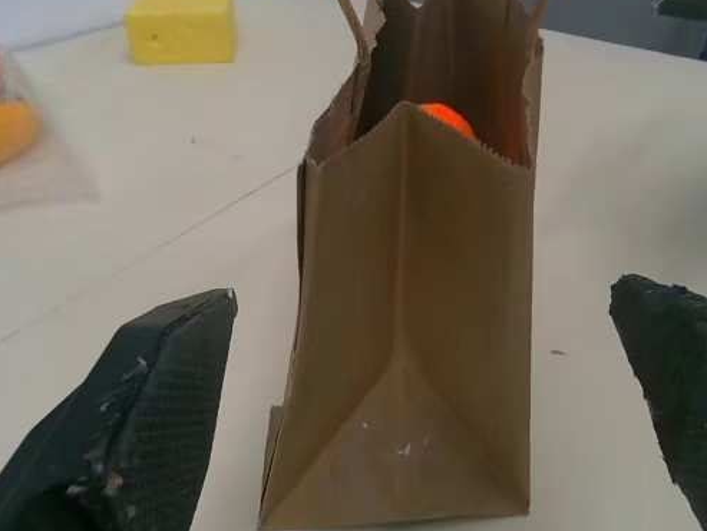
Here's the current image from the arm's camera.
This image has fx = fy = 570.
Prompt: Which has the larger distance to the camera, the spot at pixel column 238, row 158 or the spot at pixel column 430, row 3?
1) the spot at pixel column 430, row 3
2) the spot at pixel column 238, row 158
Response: 2) the spot at pixel column 238, row 158

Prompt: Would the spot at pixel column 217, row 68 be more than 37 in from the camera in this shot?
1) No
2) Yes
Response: 1) No

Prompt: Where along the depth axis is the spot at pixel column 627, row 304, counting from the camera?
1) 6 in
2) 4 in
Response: 2) 4 in

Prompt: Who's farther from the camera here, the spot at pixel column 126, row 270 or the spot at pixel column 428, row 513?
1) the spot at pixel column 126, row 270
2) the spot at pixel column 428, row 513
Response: 1) the spot at pixel column 126, row 270

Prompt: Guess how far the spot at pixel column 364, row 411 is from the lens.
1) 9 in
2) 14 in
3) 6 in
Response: 1) 9 in

